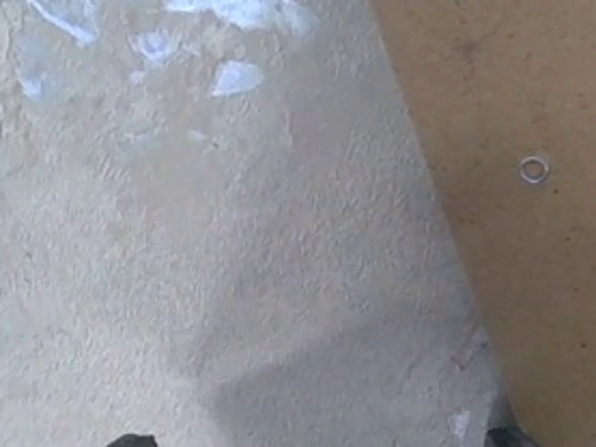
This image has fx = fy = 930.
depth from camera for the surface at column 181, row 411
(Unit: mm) 167 millimeters.
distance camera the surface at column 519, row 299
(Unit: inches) 5.3 inches.
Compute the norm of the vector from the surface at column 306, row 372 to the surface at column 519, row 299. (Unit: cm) 3.9 centimeters.
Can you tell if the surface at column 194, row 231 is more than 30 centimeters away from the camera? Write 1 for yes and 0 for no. 0
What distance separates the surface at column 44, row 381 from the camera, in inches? 6.9 inches.
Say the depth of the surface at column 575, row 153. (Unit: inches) 4.8 inches.
